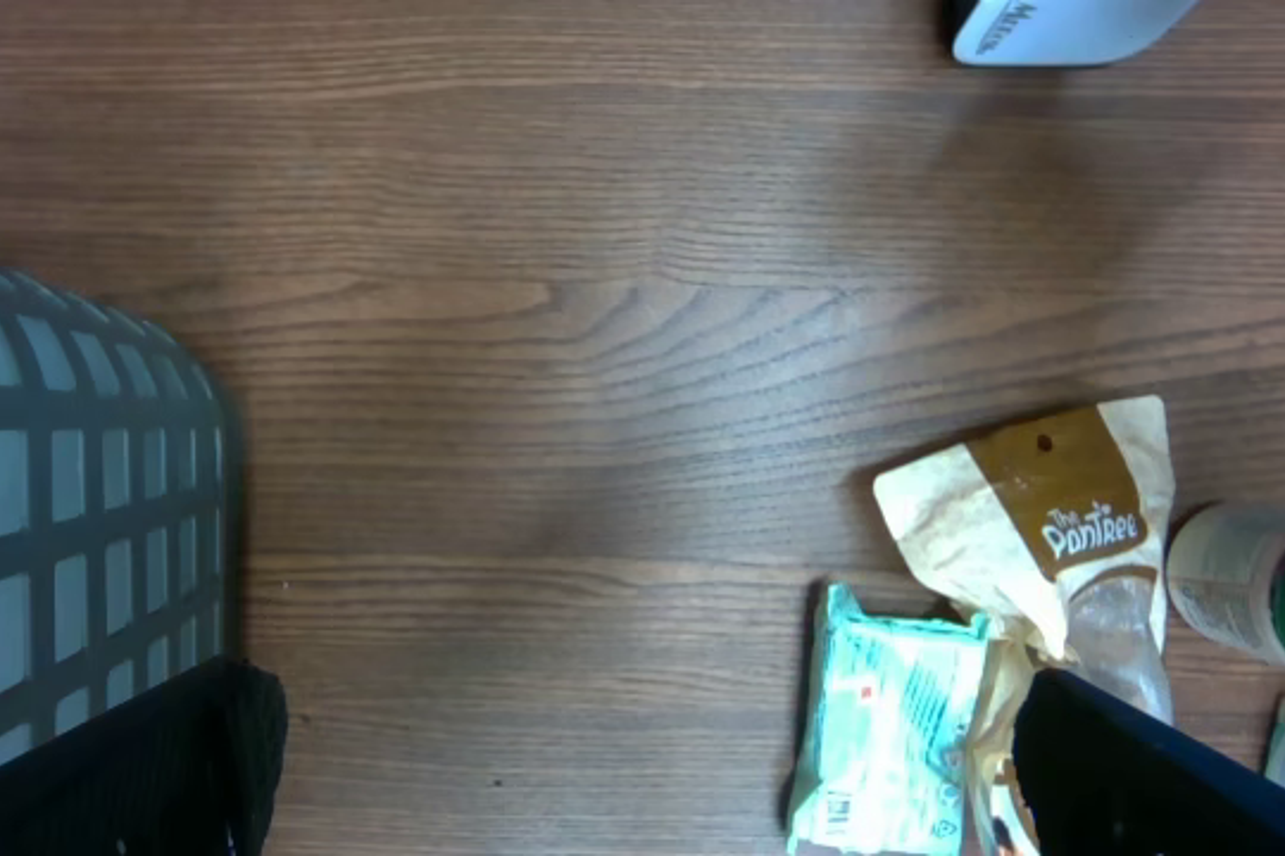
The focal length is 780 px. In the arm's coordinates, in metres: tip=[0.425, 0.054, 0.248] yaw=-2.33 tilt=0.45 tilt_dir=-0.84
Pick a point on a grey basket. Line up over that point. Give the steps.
Grey basket: at (58, 488)
Spot straight below the gripper: (615, 502)
Gap right in the image ≈ -0.146 m
Gap up in the image ≈ 0.016 m
Image right, in the arm's axes = (cos(yaw), sin(yaw)) = (cos(-2.33), sin(-2.33)) = (-0.688, -0.725)
Image up, in the arm's axes = (-sin(yaw), cos(yaw)) = (0.725, -0.688)
Move = gap right * image right + gap up * image up = -0.146 * (-0.688, -0.725) + 0.016 * (0.725, -0.688) = (0.112, 0.095) m
New position = tip + move = (0.425, 0.054) + (0.112, 0.095) = (0.537, 0.149) m
Length of the move = sqrt(0.112^2 + 0.095^2) = 0.147 m
Lined up before moving (within 0.02 m)? 0.147 >= 0.02, so no
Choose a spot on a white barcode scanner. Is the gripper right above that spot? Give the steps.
White barcode scanner: at (1100, 43)
Spot straight below the gripper: (615, 502)
Gap right in the image ≈ 0.203 m
Gap up in the image ≈ 0.201 m
Image right, in the arm's axes = (cos(yaw), sin(yaw)) = (cos(-2.33), sin(-2.33)) = (-0.688, -0.725)
Image up, in the arm's axes = (-sin(yaw), cos(yaw)) = (0.725, -0.688)
Move = gap right * image right + gap up * image up = 0.203 * (-0.688, -0.725) + 0.201 * (0.725, -0.688) = (0.006, -0.285) m
New position = tip + move = (0.425, 0.054) + (0.006, -0.285) = (0.431, -0.231) m
Length of the move = sqrt(0.006^2 + (-0.285)^2) = 0.285 m
Lined up (within 0.02 m)? 0.285 >= 0.02, so no
